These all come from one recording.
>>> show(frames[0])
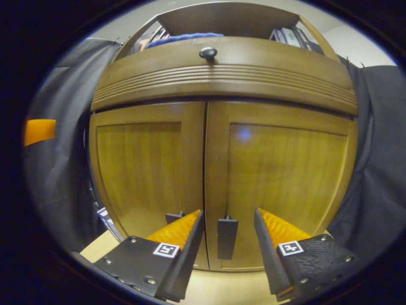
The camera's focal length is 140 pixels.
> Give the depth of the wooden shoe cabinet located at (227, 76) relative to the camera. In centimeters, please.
15.3 centimeters
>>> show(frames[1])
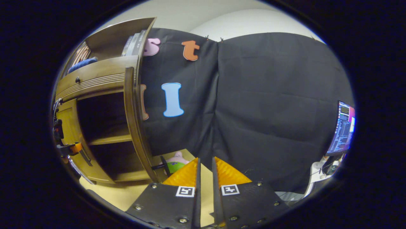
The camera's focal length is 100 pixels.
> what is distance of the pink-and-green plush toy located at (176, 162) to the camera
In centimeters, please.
57.1 centimeters
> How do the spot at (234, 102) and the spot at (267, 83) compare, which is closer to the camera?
the spot at (267, 83)
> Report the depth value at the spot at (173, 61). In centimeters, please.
69.3 centimeters
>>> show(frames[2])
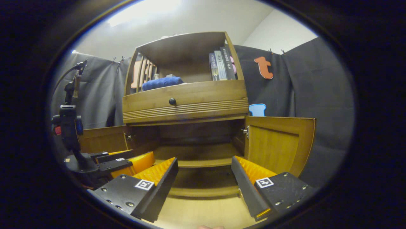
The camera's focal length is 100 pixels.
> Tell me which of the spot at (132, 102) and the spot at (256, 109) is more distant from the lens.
the spot at (256, 109)
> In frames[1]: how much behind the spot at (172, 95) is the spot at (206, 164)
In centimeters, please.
37.8 centimeters
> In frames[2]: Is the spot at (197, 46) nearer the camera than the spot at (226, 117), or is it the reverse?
the spot at (226, 117)
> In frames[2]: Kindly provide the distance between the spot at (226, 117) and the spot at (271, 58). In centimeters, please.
97.7 centimeters
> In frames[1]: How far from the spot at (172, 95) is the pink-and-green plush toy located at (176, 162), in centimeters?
56.0 centimeters
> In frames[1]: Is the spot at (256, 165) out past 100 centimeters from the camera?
no
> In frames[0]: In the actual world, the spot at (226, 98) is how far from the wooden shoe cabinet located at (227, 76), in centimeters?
3.6 centimeters
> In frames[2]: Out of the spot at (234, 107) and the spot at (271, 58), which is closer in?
the spot at (234, 107)
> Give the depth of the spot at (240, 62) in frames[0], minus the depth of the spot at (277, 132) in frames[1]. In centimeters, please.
-42.3 centimeters
